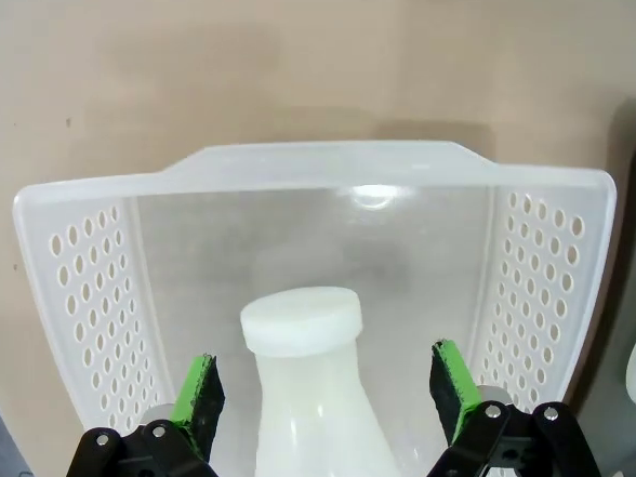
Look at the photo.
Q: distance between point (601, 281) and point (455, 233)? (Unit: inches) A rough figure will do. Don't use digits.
Five inches

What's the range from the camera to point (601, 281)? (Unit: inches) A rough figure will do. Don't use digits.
Eight inches

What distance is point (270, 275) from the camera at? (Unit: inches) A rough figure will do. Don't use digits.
Eight inches

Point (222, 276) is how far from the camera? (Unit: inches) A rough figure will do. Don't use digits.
Seven inches

